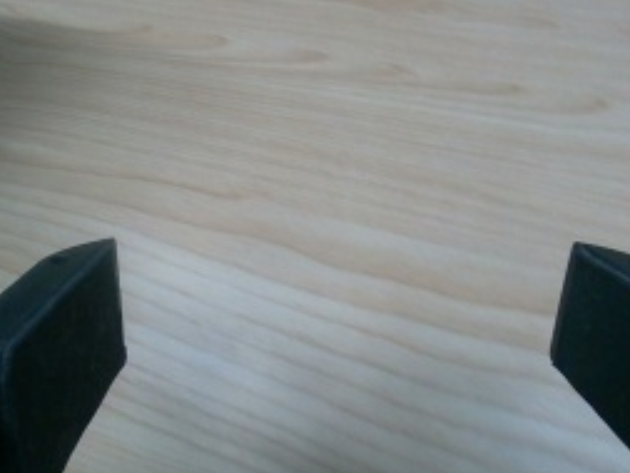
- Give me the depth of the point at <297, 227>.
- 182 mm
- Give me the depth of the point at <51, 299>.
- 72 mm
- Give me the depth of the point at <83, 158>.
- 204 mm
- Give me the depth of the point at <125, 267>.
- 170 mm
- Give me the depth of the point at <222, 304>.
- 162 mm
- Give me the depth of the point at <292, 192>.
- 192 mm
